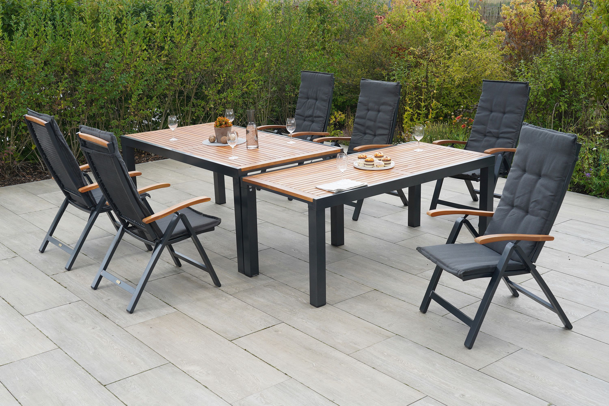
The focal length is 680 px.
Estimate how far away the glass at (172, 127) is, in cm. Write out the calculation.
Endpoints: (172, 115), (173, 140)
Actual size ≈ 21.6 cm
Size in the image = √((173 − 172)² + (140 − 115)²) = 25 px
Distance from the camera = focal length × actual size ÷ size in the image = 680 × 21.6 ÷ 25 = 587.5 cm
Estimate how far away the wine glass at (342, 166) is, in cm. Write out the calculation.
Endpoints: (339, 153), (341, 177)
Actual size ≈ 16.2 cm
Size in the image = √((341 − 339)² + (177 − 153)²) = 24 px
Distance from the camera = focal length × actual size ÷ size in the image = 680 × 16.2 ÷ 24 = 459.0 cm
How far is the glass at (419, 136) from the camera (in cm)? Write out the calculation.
Endpoints: (418, 124), (418, 151)
Actual size ≈ 21.8 cm
Size in the image = 151 − 124 = 27 px
Distance from the camera = focal length × actual size ÷ size in the image = 680 × 21.8 ÷ 27 = 549.0 cm
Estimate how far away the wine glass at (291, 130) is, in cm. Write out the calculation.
Endpoints: (291, 117), (291, 143)
Actual size ≈ 20.5 cm
Size in the image = 143 − 117 = 26 px
Distance from the camera = focal length × actual size ÷ size in the image = 680 × 20.5 ÷ 26 = 536.2 cm
